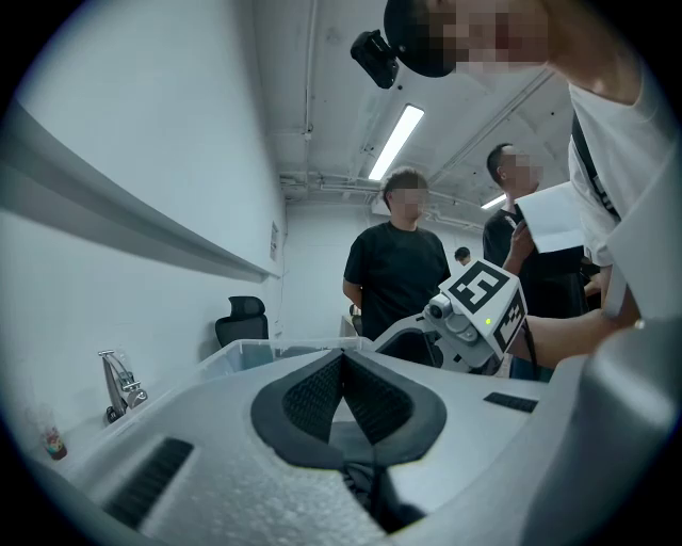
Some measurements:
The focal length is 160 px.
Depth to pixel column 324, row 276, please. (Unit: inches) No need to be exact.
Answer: about 122 inches
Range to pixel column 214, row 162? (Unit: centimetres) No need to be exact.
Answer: about 69 centimetres
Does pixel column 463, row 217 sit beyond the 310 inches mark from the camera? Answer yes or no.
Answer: no
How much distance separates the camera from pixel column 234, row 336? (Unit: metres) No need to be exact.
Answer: about 0.95 metres
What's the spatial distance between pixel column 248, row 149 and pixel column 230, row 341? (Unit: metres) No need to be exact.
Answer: about 1.55 metres
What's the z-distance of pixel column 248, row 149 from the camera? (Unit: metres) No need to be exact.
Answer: about 1.11 metres
